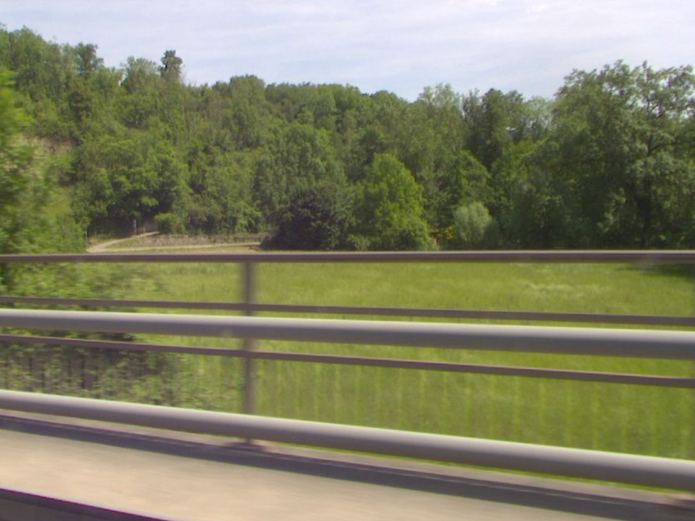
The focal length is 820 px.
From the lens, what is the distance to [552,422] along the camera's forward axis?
22986mm

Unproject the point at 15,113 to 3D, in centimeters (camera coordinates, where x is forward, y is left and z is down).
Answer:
(1111, 476, -204)

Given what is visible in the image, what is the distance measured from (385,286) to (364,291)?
4397 mm

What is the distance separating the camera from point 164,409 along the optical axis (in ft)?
33.1

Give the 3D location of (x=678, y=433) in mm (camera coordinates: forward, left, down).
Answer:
(22456, -8135, 4193)

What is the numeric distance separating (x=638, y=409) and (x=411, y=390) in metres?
6.18

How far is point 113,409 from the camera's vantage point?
9476 mm

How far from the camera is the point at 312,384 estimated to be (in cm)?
2597

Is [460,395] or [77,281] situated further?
[460,395]

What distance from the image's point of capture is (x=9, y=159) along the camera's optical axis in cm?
1098

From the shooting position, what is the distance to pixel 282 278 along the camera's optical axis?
6362 cm

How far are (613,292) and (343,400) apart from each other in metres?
37.9

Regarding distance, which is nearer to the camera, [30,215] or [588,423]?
[30,215]

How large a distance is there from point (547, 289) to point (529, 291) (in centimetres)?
152

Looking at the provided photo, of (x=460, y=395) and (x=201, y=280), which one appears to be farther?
(x=201, y=280)

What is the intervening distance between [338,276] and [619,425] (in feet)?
150

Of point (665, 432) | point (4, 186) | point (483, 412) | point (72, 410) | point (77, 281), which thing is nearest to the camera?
point (72, 410)

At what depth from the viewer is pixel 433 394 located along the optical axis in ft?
83.4

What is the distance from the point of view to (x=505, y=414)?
2327 centimetres

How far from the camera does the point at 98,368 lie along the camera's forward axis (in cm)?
988

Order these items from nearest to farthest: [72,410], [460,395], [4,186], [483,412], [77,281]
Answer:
[72,410] < [77,281] < [4,186] < [483,412] < [460,395]

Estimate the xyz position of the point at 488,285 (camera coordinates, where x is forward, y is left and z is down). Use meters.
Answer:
(61.04, -9.69, 1.70)

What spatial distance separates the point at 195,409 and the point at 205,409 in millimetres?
132
